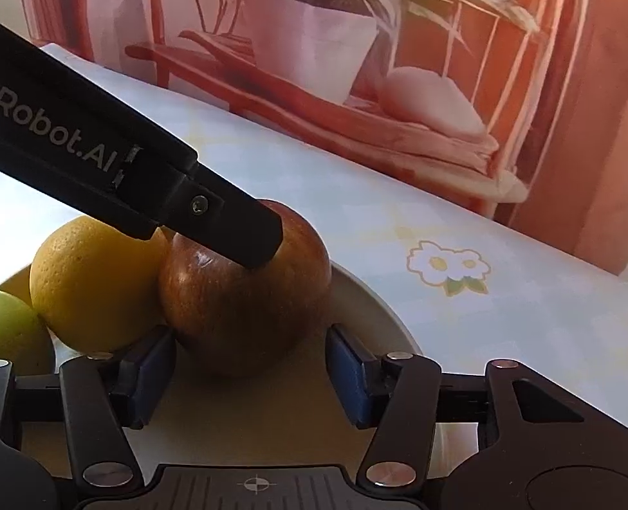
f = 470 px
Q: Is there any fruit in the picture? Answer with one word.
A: Yes
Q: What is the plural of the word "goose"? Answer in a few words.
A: Geese
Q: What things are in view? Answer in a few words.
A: Gripper, round fruit, plate, tablecloth, printed backdrop
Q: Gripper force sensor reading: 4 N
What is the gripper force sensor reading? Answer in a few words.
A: 4 N
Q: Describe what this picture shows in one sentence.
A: A black robot gripper is over a light-colored plate of round fruit on a pale checkered tablecloth, with a reddish printed scene behind it.
Q: Compute the depth of the round red apple near [244, 291] in camera coordinates.
A: Approximately 12.6 cm.
